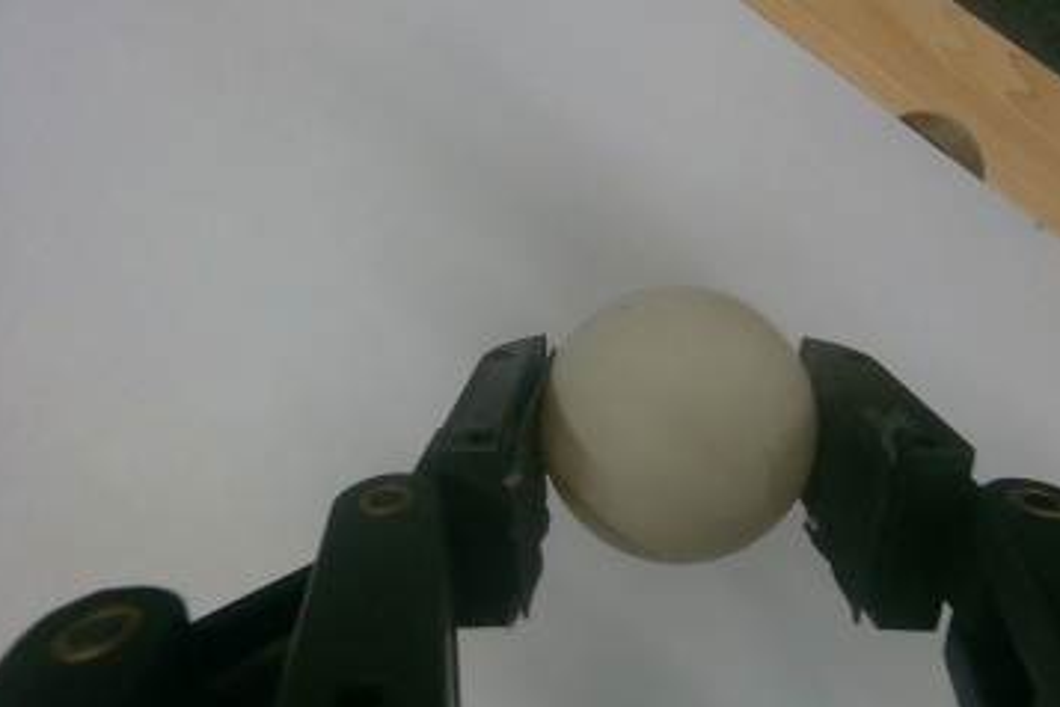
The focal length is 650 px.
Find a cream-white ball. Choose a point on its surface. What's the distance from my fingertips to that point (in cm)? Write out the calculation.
Where the fingertips would meet: at (658, 393), depth ≈ 11.2 cm
Cream-white ball: at (675, 414), depth ≈ 8.4 cm
Ahead = object depth − fingertip depth = 8.4 − 11.2 = -2.8 cm
Right of the fingertips ≈ 0.0 cm
Down from the fingertips ≈ 0.1 cm
Distance = √(ahead² + right² + down²) = √((-2.8)² + 0.0² + 0.1²) = 2.8 cm
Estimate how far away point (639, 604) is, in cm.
21.3
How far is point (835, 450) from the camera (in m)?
0.085
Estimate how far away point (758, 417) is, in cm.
8.5
